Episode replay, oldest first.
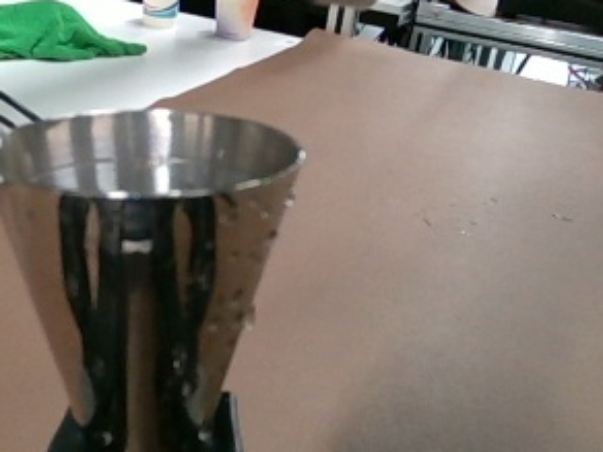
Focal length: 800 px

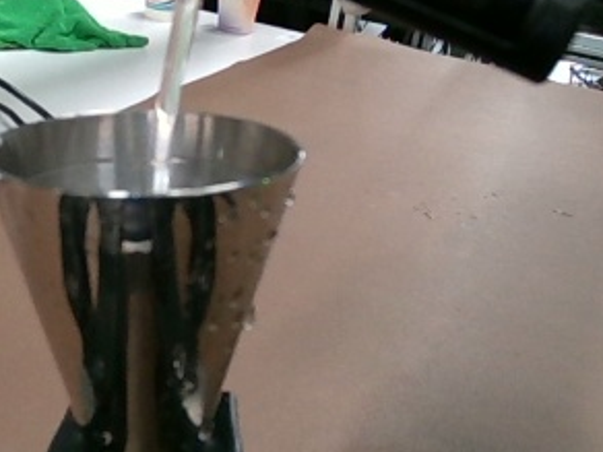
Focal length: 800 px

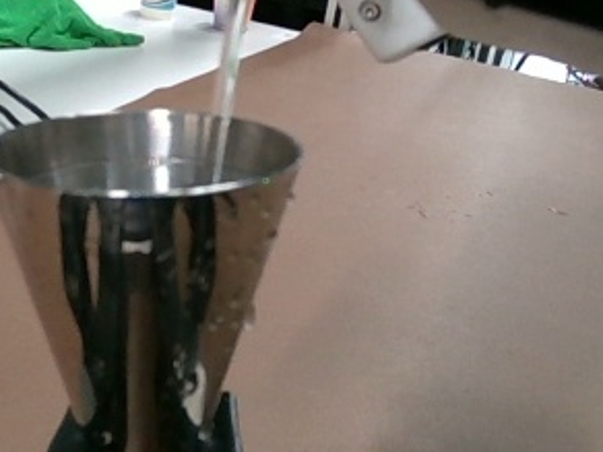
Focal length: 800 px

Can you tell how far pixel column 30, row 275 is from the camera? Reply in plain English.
The camera is separated from pixel column 30, row 275 by 111 millimeters.

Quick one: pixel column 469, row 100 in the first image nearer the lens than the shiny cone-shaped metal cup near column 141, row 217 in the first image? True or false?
false

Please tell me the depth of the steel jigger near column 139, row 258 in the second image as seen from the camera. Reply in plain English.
The steel jigger near column 139, row 258 in the second image has a depth from the camera of 107 millimeters.

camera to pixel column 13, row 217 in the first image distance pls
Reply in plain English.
Pixel column 13, row 217 in the first image lies at roughly 103 millimeters from the camera.

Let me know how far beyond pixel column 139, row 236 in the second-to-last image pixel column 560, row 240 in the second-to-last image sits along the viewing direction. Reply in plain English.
The front-to-back separation from pixel column 139, row 236 in the second-to-last image back to pixel column 560, row 240 in the second-to-last image is 525 millimeters.

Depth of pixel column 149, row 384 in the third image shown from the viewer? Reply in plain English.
The camera is separated from pixel column 149, row 384 in the third image shown by 118 millimeters.

